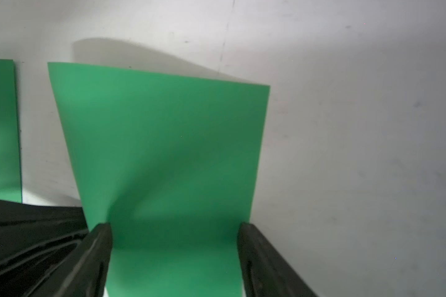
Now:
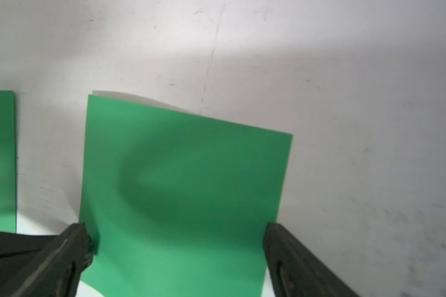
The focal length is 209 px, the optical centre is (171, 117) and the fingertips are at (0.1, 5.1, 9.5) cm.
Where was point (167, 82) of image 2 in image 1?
[180, 39]
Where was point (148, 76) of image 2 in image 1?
[159, 34]
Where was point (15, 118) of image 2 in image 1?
[15, 89]
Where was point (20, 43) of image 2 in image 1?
[18, 7]
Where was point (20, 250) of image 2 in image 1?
[24, 219]
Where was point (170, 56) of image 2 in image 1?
[184, 9]
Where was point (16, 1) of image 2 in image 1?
out of view
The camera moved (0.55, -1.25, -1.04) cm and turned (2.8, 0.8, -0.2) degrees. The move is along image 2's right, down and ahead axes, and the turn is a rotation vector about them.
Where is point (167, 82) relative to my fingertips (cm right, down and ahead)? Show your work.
In image 1: (180, 39)
Lens distortion: small, but non-square pixels can throw off triangulation
Estimated depth ~ 11.3 cm
Right of the camera = (x - centre x) * depth / focal length = (167 - 171) * 11.3 / 209 = -0.2 cm
Down from the camera = (y - centre y) * depth / focal length = (82 - 117) * 11.3 / 209 = -1.9 cm
From the fingertips = (right, down, depth) - fingertips = (-0.2, -1.9, 11.3) - (0.1, 5.1, 9.5) = (-0.3, -7.0, 1.8) cm
Between the fingers? no
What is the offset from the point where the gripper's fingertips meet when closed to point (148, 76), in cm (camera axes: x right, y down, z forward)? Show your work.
In image 1: (159, 34)
Lens distortion: small
Without the rotation = (159, 34) rotated by (-2.8, -0.8, 0.2) degrees = (157, 45)
Disparity in y = 45 - 76 = -31 px
Pixels from centre = 45 - 117 = -72 px
Depth = (focal length * move down - pixels from centre * move ahead) / disparity = (209 * (-1.25) - (-72) * (-1.04)) / (-31) = (-261.25 - 74.88) / (-31) = -336.13 / (-31) = 10.8 cm
Right of the camera = (x - centre x) * depth / focal length = (148 - 171) * 10.8 / 209 = -1.2 cm
Down from the camera = (y - centre y) * depth / focal length = (76 - 117) * 10.8 / 209 = -2.1 cm
From the fingertips = (right, down, depth) - fingertips = (-1.2, -2.1, 10.8) - (0.1, 5.1, 9.5) = (-1.3, -7.2, 1.3) cm
Between the fingers? no
